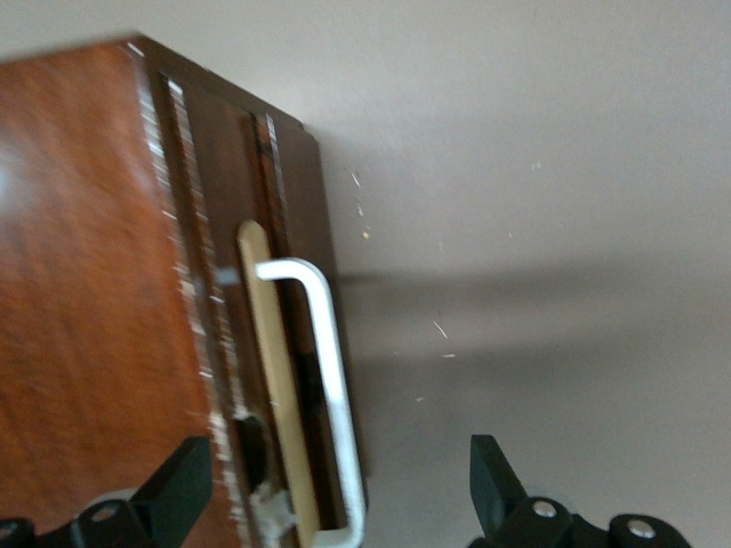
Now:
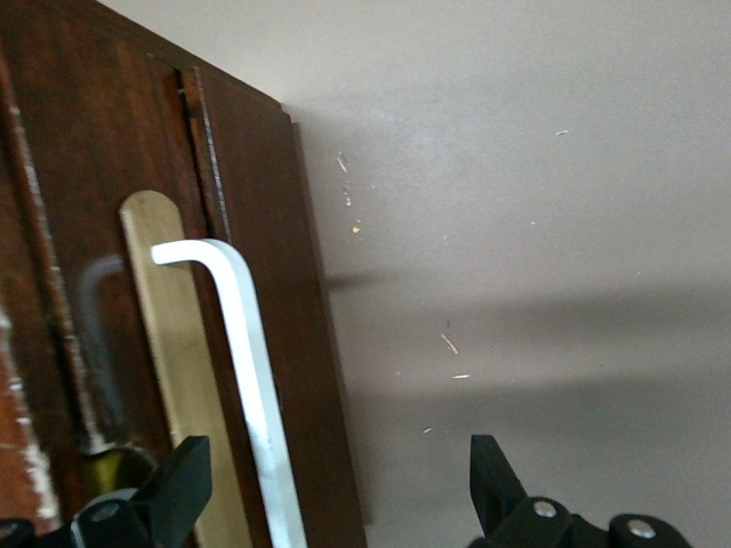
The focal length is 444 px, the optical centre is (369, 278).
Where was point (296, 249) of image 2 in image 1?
[322, 253]
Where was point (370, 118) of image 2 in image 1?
[382, 142]
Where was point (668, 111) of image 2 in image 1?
[613, 154]
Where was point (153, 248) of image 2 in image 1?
[258, 266]
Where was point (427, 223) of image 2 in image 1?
[426, 231]
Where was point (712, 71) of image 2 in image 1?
[643, 127]
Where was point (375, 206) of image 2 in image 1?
[383, 216]
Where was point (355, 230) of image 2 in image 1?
[366, 235]
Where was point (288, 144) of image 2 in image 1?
[313, 162]
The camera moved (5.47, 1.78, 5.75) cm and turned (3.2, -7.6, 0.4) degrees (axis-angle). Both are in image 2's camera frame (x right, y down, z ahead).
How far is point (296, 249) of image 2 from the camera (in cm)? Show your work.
Same point in image 1: (322, 253)
Lens distortion: small
Corrected for the turn = (322, 253) rotated by (-3.2, 7.6, -0.4) degrees = (381, 278)
Disparity in x = 381 − 296 = 85 px
Pixels from centre = 381 − 369 = 12 px
Depth = (focal length × move right − pixels from centre × move ahead) ÷ disparity = (444 × 5.47 − 12 × 5.75) ÷ 85 = (2428.68 − 69) ÷ 85 = 2359.68 ÷ 85 = 27.8 cm
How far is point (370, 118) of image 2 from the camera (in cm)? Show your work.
Same point in image 1: (382, 142)
Lens distortion: small
Corrected for the turn = (382, 142) rotated by (-3.2, 7.6, -0.4) degrees = (440, 167)
Disparity in x = 440 − 370 = 70 px
Pixels from centre = 440 − 369 = 71 px
Depth = (focal length × move right − pixels from centre × move ahead) ÷ disparity = (444 × 5.47 − 71 × 5.75) ÷ 70 = (2428.68 − 408.25) ÷ 70 = 2020.43 ÷ 70 = 28.9 cm
